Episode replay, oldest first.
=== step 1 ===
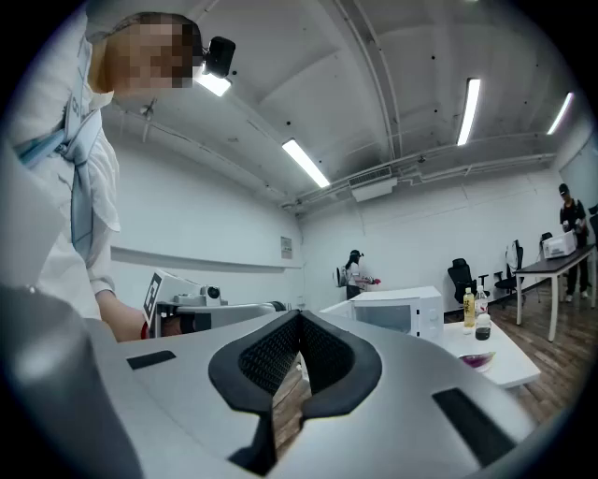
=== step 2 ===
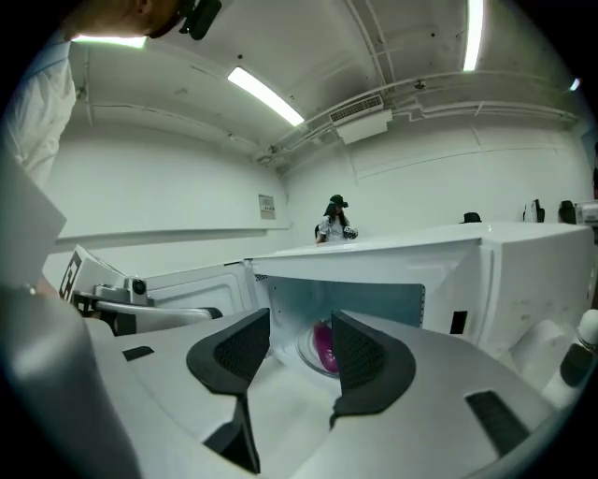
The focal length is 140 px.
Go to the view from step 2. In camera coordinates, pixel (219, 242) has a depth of 2.12 meters.
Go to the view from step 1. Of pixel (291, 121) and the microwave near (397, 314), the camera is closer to the microwave near (397, 314).
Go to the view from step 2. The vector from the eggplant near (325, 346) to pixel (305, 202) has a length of 3.12 meters.
